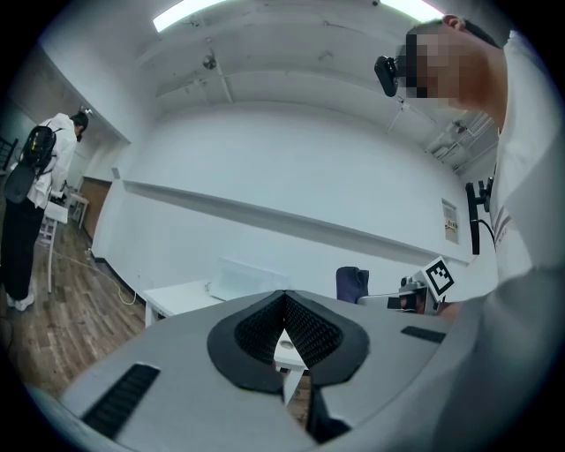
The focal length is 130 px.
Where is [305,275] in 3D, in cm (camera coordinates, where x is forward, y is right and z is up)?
(114.9, 19.0, -45.9)

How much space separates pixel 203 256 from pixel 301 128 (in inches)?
71.45

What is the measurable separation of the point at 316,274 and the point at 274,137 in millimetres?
1521

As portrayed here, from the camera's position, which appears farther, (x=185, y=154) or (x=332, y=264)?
(x=185, y=154)

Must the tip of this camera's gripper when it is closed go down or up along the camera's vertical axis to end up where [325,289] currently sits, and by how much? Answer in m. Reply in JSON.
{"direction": "down", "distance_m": 0.530}

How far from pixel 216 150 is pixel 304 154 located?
100.6 centimetres

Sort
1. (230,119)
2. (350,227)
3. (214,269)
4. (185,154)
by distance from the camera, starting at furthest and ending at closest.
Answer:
(230,119) → (185,154) → (214,269) → (350,227)

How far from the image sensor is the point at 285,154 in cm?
128.7

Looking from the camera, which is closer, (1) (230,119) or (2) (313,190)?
(2) (313,190)

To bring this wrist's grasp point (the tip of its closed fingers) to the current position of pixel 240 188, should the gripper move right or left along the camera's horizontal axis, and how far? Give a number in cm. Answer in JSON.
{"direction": "left", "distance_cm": 41.9}

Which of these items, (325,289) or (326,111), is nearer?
(325,289)

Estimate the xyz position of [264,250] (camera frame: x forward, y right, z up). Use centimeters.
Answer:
(121.3, -18.2, -23.3)

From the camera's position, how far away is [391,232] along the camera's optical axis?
1063 mm

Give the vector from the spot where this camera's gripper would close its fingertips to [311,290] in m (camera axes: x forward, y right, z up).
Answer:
(1.002, 0.237, -0.539)

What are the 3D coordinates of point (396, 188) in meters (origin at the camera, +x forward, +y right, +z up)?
(1.180, 1.245, 0.407)

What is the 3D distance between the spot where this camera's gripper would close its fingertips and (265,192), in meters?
1.144

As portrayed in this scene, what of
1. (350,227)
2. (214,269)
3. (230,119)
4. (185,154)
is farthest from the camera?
(230,119)

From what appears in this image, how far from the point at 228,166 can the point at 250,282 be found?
1.165m

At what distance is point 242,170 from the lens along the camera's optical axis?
1250 mm

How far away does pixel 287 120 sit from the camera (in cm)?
143.0

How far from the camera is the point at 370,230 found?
107.3cm

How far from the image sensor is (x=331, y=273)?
1.149 m

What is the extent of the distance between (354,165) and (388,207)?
0.559 metres

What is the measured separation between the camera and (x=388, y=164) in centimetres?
125.7

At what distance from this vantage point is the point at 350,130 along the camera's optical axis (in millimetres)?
1385

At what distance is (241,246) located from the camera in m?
1.226

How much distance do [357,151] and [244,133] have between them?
1.349 meters
